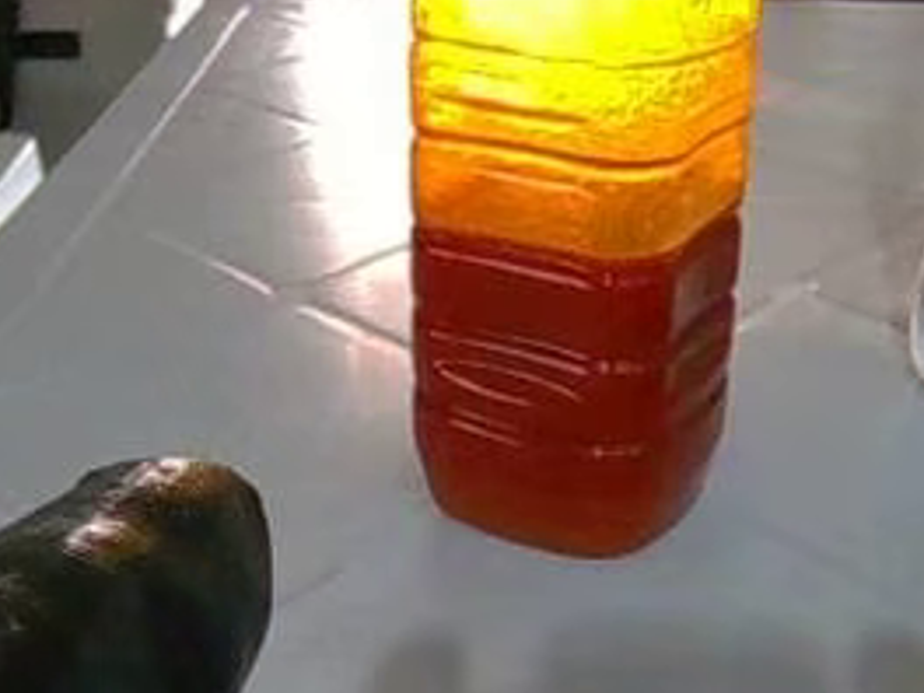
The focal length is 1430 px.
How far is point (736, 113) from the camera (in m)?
0.252
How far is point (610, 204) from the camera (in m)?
0.239
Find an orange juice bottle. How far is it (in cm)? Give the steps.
Position in the image: (589, 78)
Endpoints: (411, 91), (754, 91)
Size in pixels = 754 − 411 = 343 px
Real size ≈ 6.0 cm
Depth = focal length × real size ÷ size in pixels = 1430 × 6.0 ÷ 343 = 25.0 cm
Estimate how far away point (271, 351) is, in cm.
36.9
